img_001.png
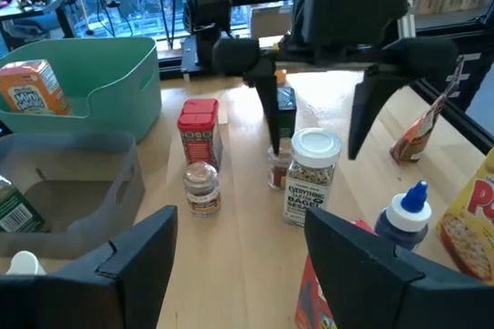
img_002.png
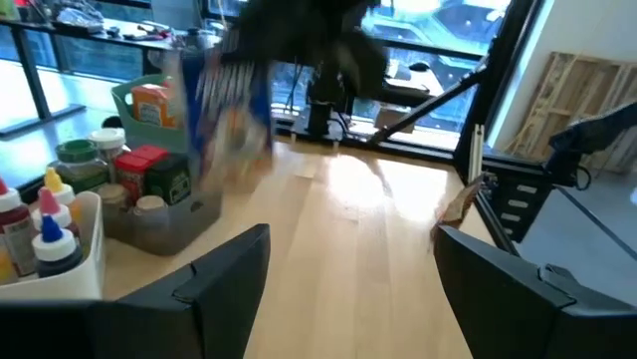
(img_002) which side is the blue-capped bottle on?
left
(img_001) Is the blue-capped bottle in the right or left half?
right
